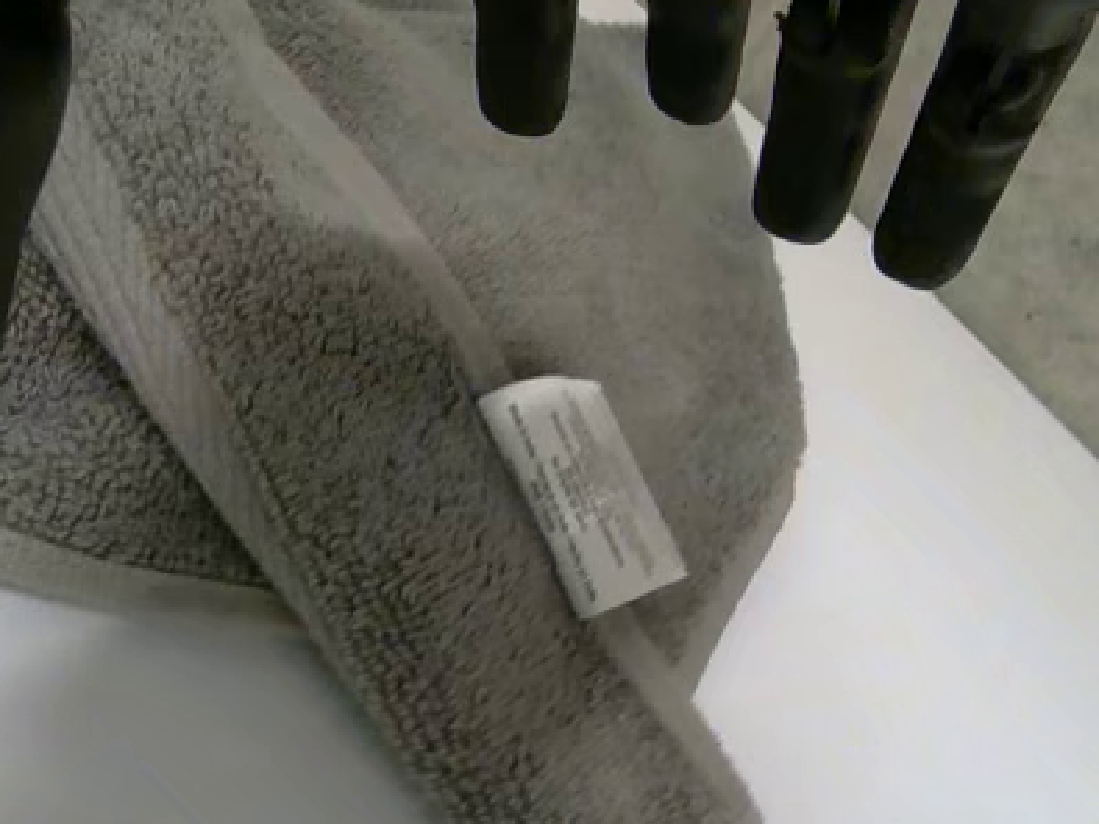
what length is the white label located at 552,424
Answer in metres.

0.047 metres

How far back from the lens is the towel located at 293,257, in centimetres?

20.0 centimetres

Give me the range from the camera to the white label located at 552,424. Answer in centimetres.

21.4 centimetres

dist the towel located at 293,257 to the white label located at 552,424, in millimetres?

58 millimetres

